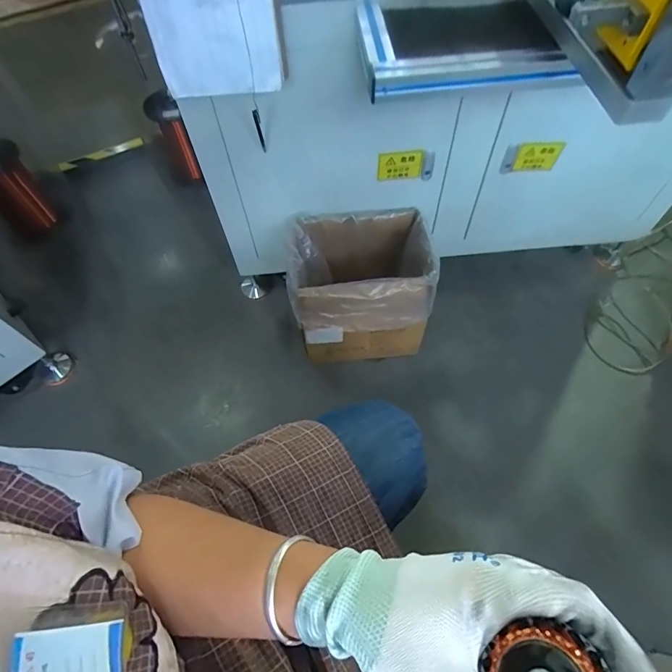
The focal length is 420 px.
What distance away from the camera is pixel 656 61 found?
43.5cm

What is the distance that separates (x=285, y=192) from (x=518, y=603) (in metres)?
1.055

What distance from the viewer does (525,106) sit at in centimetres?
91.2

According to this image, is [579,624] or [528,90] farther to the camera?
[528,90]

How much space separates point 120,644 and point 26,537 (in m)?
0.072

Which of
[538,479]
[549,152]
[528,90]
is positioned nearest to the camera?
[528,90]

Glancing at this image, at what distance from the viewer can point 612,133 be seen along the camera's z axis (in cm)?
97.9

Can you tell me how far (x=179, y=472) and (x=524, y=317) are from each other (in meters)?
1.293

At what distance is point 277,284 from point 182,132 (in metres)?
0.762

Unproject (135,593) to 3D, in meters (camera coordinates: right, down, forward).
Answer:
(-0.109, 0.139, 0.229)

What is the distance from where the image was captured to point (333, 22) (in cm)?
75.0

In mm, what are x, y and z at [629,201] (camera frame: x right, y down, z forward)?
(807, -369, 1161)

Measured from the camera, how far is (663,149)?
3.375 feet

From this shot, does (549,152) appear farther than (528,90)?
Yes

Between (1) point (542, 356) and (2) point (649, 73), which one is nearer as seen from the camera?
(2) point (649, 73)

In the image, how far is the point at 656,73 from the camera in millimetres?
442

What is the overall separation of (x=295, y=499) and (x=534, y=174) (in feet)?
3.348

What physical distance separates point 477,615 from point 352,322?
2.967ft

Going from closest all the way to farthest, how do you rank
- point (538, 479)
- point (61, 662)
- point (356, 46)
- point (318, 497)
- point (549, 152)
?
point (61, 662), point (318, 497), point (356, 46), point (549, 152), point (538, 479)

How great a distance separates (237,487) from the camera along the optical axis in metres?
0.433

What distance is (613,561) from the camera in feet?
3.321

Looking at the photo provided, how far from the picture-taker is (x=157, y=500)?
1.019ft

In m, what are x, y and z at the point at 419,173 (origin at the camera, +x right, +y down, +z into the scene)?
(0.206, -0.401, 1.043)
